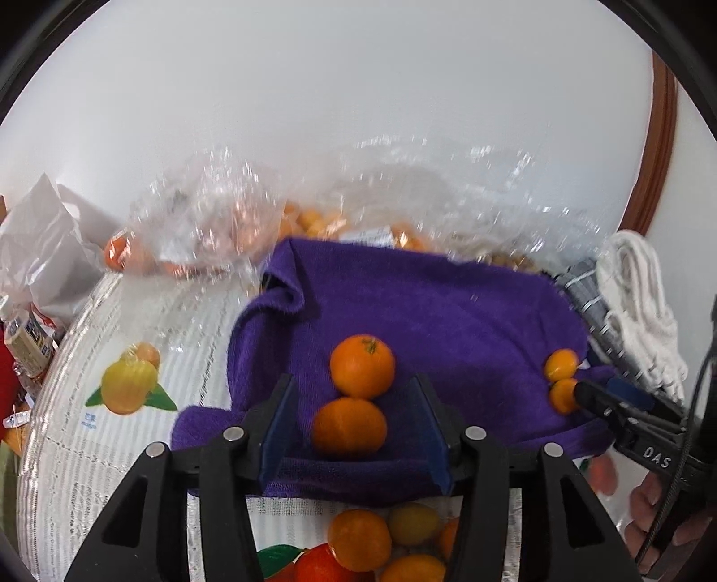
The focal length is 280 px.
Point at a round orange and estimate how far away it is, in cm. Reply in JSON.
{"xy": [362, 364], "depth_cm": 16.2}
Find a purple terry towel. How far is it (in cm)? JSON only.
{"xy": [481, 328], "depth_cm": 25.1}
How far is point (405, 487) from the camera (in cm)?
11.8
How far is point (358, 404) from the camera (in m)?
0.139
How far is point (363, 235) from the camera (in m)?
0.283
